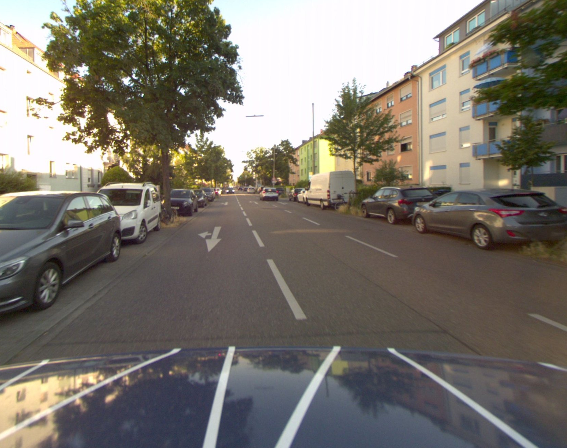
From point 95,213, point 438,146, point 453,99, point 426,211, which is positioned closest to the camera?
point 95,213

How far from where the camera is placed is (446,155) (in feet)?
94.5

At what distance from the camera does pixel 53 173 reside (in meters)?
22.3

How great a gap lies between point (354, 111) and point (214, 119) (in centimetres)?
797

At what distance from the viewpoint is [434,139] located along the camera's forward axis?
30189mm

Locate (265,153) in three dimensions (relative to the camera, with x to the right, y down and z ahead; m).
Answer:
(-4.46, -15.36, 66.54)

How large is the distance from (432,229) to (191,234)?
7.98m

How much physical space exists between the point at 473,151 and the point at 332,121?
45.5 feet

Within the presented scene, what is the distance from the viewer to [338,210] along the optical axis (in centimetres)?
2005

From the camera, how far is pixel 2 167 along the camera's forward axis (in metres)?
16.9

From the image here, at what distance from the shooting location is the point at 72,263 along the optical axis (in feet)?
14.7

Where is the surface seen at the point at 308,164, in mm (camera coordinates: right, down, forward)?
(5320, -14427, 75987)

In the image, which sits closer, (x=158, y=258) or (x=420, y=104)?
(x=158, y=258)

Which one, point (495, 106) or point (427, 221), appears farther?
point (427, 221)

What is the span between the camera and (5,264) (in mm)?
3264

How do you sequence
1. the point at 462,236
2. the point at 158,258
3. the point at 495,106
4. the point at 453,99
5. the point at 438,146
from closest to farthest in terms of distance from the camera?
the point at 158,258
the point at 495,106
the point at 462,236
the point at 453,99
the point at 438,146

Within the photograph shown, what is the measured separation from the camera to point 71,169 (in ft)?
81.2

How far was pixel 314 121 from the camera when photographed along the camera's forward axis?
89.5ft

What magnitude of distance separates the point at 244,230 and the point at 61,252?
7.48m

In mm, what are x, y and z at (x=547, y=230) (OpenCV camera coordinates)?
(5629, 71, 7951)

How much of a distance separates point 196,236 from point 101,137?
17.0 ft

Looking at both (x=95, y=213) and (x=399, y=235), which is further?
(x=399, y=235)

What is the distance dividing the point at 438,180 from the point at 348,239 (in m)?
23.9
